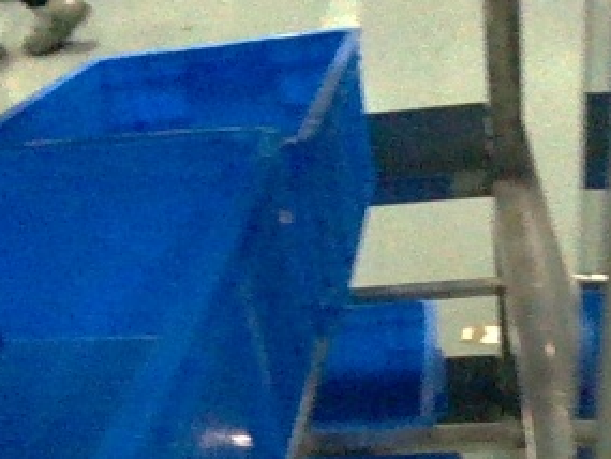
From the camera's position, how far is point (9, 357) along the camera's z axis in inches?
25.30

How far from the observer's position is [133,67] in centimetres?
97.5

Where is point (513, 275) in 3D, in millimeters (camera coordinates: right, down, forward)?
(181, 41, 743)

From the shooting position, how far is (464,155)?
0.930 meters

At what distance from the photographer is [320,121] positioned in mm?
654

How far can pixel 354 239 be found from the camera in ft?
2.568

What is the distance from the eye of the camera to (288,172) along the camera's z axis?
0.556m

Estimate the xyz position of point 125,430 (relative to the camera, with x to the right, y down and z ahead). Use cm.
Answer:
(-6.6, 7.4, 31.2)

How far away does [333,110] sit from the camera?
2.379ft

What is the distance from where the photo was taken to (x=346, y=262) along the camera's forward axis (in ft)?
2.423

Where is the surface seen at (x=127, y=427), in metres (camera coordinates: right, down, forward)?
(-0.065, 0.073, 0.312)

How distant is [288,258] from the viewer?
0.539 metres

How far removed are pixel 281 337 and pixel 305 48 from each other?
0.487m

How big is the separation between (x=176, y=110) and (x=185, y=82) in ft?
0.104
